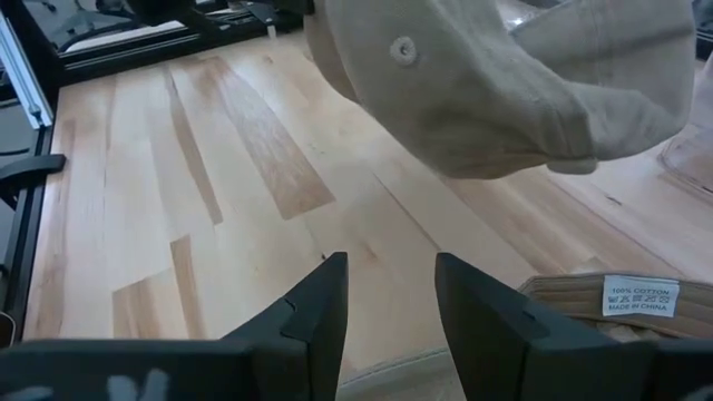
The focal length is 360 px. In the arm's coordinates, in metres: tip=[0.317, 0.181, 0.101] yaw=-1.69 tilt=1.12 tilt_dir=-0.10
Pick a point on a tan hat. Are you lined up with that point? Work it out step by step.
Tan hat: pixel (508, 88)
Where the gripper would land if it went straight down: (388, 385)
Offset right in the image ≈ 0.042 m
Offset up in the image ≈ 0.048 m
Image right, in the arm's axes = (cos(yaw), sin(yaw)) = (cos(-1.69), sin(-1.69)) = (-0.119, -0.993)
Image up, in the arm's axes = (-sin(yaw), cos(yaw)) = (0.993, -0.119)
Move = offset right × image right + offset up × image up = 0.042 × (-0.119, -0.993) + 0.048 × (0.993, -0.119) = (0.043, -0.047) m
New position = tip + move = (0.317, 0.181) + (0.043, -0.047) = (0.360, 0.134) m
Length of the move = √(0.043² + (-0.047)²) = 0.064 m
Lined up (within 0.02 m)? 0.064 ≥ 0.02, so no
